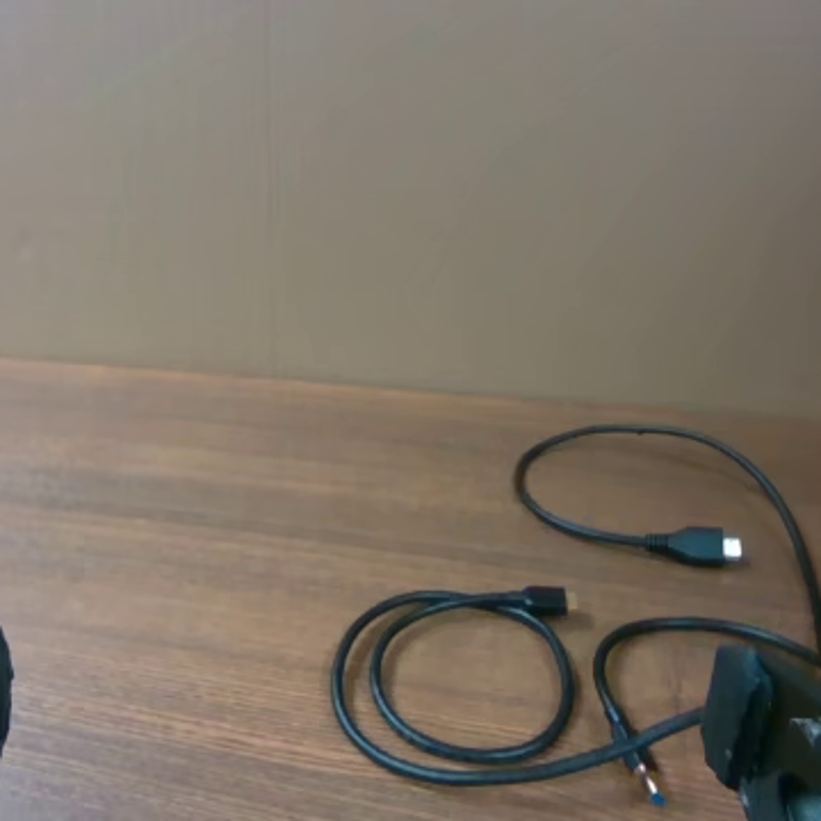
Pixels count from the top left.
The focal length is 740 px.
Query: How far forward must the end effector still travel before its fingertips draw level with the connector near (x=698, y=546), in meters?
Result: 0.274 meters
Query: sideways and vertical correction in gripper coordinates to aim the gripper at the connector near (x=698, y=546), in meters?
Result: right 0.183 meters / down 0.171 meters
